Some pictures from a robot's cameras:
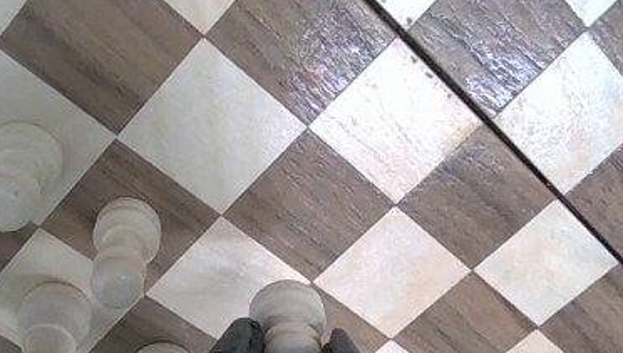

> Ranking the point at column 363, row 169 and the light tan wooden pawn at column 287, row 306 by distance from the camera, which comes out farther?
the point at column 363, row 169
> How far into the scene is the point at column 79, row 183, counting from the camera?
~16.5 cm
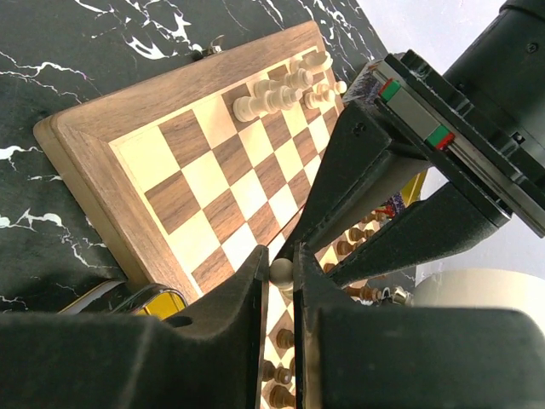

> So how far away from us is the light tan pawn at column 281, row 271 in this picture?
~13.8 cm
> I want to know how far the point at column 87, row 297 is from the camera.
~20.6 cm
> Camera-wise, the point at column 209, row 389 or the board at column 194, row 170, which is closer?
the point at column 209, row 389
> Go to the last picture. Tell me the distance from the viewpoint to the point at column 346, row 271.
~13.9 cm
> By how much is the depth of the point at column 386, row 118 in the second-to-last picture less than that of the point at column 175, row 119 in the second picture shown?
7.2 cm
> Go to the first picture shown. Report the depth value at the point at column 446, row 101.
~16.8 cm
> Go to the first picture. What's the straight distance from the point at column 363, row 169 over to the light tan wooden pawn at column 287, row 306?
~4.2 cm
